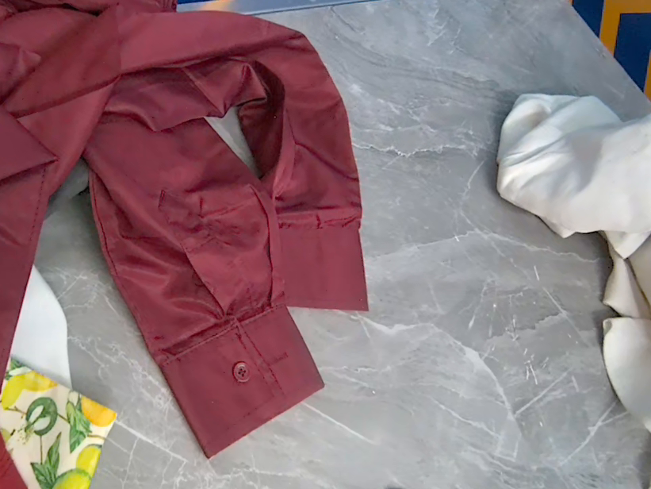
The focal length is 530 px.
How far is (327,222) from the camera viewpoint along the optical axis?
420mm

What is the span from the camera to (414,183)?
0.492 metres

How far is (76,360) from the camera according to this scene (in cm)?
30.7

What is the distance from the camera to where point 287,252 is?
15.74 inches

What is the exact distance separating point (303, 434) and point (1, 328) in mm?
198

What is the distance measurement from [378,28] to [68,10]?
1.076ft

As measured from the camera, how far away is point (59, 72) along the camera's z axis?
11.33 inches

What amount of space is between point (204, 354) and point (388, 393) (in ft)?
0.437

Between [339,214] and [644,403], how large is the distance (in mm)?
268

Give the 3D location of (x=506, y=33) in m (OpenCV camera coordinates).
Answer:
(0.183, -0.215, 0.642)

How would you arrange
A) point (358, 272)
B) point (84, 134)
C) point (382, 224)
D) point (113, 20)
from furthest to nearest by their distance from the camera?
point (382, 224) → point (358, 272) → point (113, 20) → point (84, 134)

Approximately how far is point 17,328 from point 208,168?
163 millimetres

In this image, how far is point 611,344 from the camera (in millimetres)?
504

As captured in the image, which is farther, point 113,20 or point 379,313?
point 379,313

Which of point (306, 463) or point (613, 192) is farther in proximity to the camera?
point (613, 192)

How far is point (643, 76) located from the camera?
0.760 m

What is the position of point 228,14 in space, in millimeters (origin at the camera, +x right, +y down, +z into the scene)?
(-70, -153, 367)

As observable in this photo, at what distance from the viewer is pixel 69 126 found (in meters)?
0.280

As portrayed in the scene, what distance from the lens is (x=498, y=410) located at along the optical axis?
0.431m

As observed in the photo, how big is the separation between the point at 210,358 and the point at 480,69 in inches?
16.33

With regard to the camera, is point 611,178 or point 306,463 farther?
point 611,178

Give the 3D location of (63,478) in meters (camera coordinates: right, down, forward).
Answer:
(-0.140, 0.118, 0.265)

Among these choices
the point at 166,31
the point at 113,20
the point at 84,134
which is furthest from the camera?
the point at 166,31
